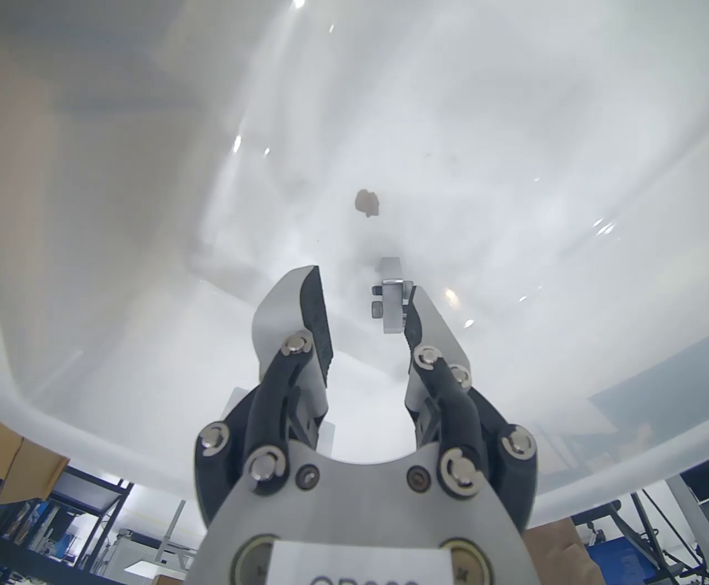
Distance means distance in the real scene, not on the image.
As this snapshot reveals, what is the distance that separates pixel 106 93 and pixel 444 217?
165 mm

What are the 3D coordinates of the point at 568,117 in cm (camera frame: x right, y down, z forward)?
(9.5, -7.7, 10.7)

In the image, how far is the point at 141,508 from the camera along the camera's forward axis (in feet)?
7.960

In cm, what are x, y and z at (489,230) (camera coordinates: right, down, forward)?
(7.3, -3.4, 13.8)

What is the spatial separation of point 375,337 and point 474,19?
0.166m

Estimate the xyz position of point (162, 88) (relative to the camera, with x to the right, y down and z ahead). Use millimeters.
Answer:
(-81, -88, 107)

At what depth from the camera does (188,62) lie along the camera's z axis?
10.1 cm

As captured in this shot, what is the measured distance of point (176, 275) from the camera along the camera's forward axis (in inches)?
6.19

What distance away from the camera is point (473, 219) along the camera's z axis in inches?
5.33

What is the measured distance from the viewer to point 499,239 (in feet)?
0.461

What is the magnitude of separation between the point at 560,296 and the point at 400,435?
195 mm

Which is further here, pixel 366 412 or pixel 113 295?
pixel 366 412

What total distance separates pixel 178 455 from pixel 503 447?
382 millimetres

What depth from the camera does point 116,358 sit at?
0.203 m

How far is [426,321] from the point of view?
0.359ft

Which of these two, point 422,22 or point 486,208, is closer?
point 422,22

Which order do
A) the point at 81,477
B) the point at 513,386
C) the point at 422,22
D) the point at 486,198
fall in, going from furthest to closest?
the point at 81,477
the point at 513,386
the point at 486,198
the point at 422,22

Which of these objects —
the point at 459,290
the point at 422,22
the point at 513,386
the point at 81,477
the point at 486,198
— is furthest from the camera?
the point at 81,477

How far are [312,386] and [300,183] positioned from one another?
0.095 metres

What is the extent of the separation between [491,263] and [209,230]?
0.158 meters

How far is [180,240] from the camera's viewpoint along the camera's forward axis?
14.6cm

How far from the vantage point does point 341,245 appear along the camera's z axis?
0.481 ft
